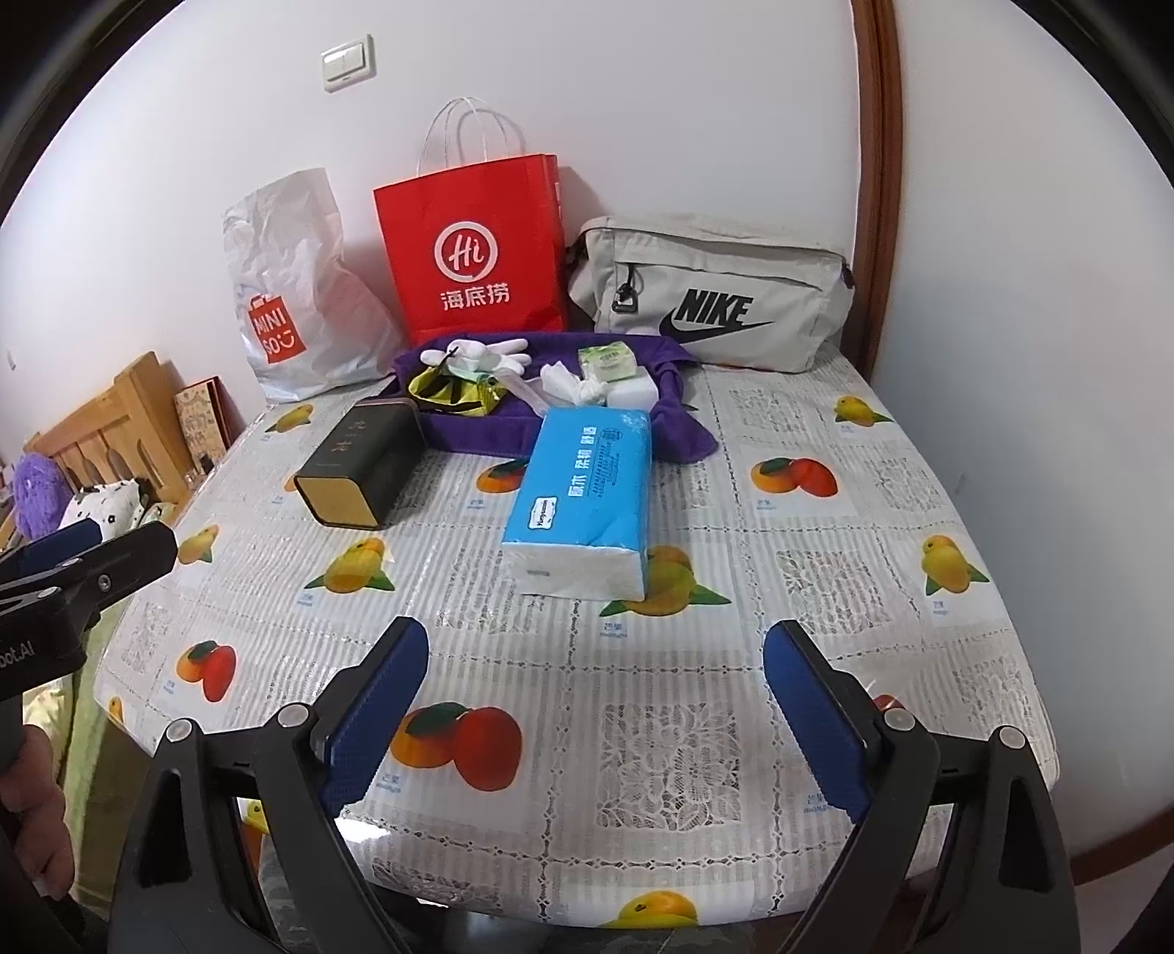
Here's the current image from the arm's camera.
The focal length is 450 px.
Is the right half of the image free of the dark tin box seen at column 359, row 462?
yes
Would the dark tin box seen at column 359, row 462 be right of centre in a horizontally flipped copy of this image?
yes
